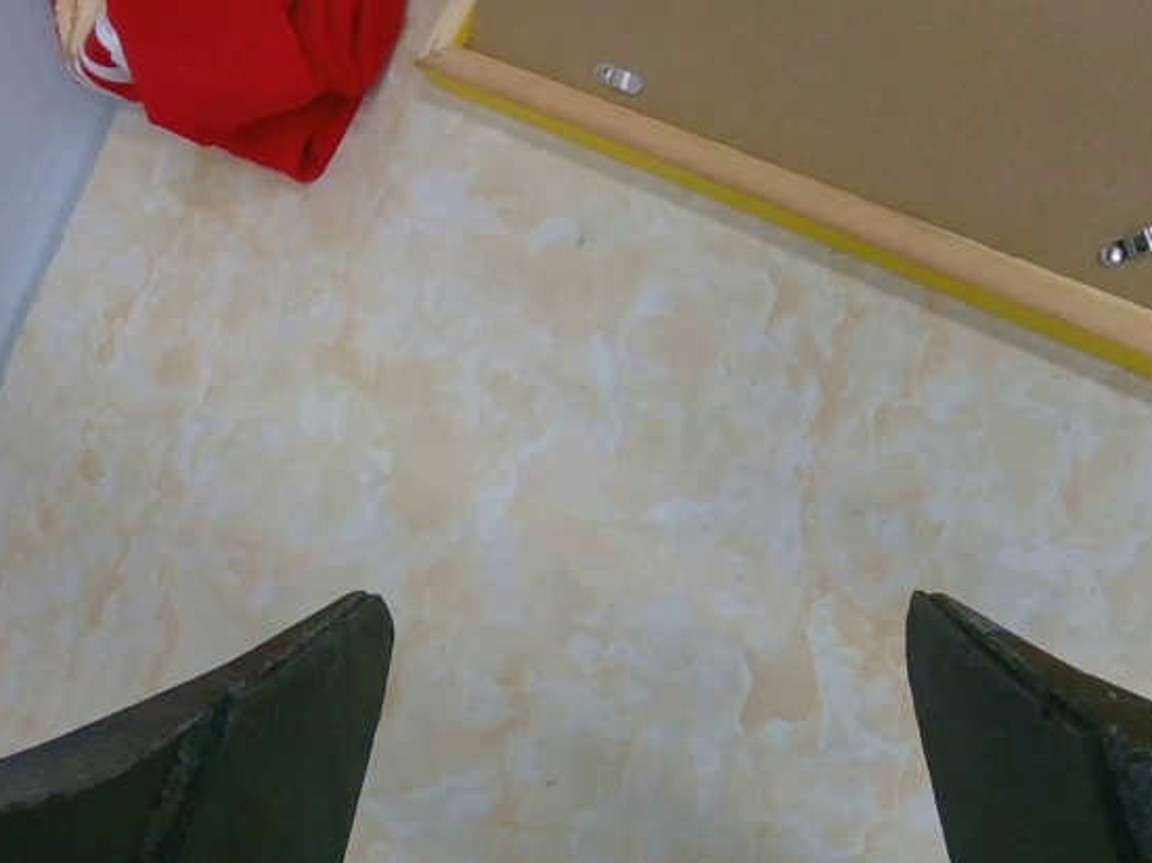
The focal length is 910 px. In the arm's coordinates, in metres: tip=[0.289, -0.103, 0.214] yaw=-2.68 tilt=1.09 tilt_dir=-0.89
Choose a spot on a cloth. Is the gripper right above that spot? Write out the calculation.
Cloth: pixel (250, 74)
Spot straight below the gripper: (851, 645)
Error right in the image ~ -0.238 m
Error up in the image ~ 0.245 m
Image right, in the arm's axes = (cos(yaw), sin(yaw)) = (cos(-2.68), sin(-2.68)) = (-0.895, -0.445)
Image up, in the arm's axes = (-sin(yaw), cos(yaw)) = (0.445, -0.895)
Move = error right * image right + error up * image up = -0.238 * (-0.895, -0.445) + 0.245 * (0.445, -0.895) = (0.322, -0.113) m
Target = tip + move = (0.289, -0.103) + (0.322, -0.113) = (0.611, -0.216) m
Distance to move = sqrt(0.322**2 + (-0.113)**2) = 0.341 m
Lined up (within 0.02 m)? 0.341 >= 0.02, so no
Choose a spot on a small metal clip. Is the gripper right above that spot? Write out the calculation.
Small metal clip: pixel (1150, 239)
Spot straight below the gripper: (851, 645)
Error right in the image ~ 0.107 m
Error up in the image ~ 0.133 m
Image right, in the arm's axes = (cos(yaw), sin(yaw)) = (cos(-2.68), sin(-2.68)) = (-0.895, -0.445)
Image up, in the arm's axes = (-sin(yaw), cos(yaw)) = (0.445, -0.895)
Move = error right * image right + error up * image up = 0.107 * (-0.895, -0.445) + 0.133 * (0.445, -0.895) = (-0.037, -0.167) m
Target = tip + move = (0.289, -0.103) + (-0.037, -0.167) = (0.252, -0.270) m
Distance to move = sqrt((-0.037)**2 + (-0.167)**2) = 0.171 m
Lined up (within 0.02 m)? 0.171 >= 0.02, so no
